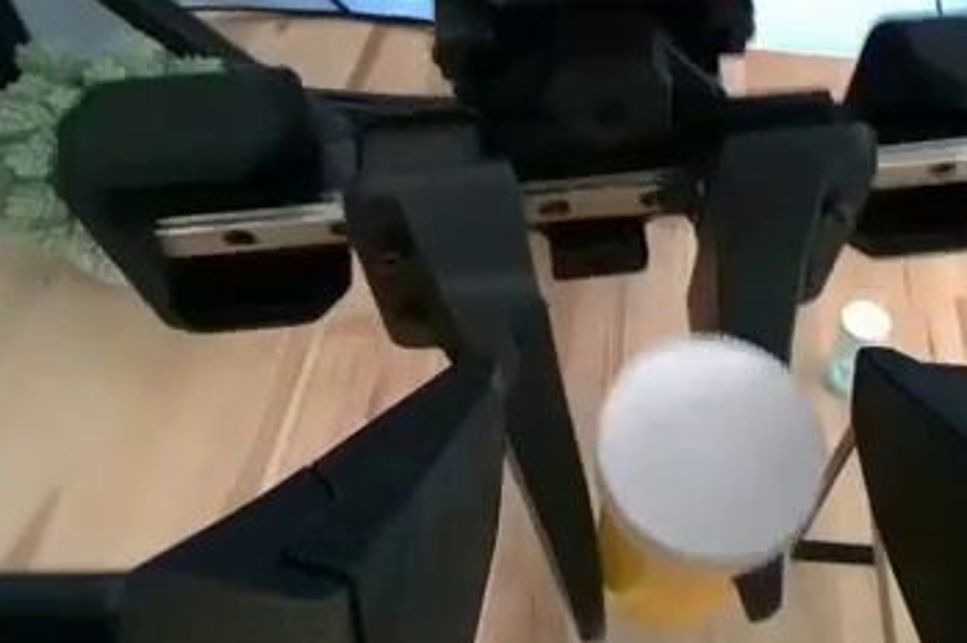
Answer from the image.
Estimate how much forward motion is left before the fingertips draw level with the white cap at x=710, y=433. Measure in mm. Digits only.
17
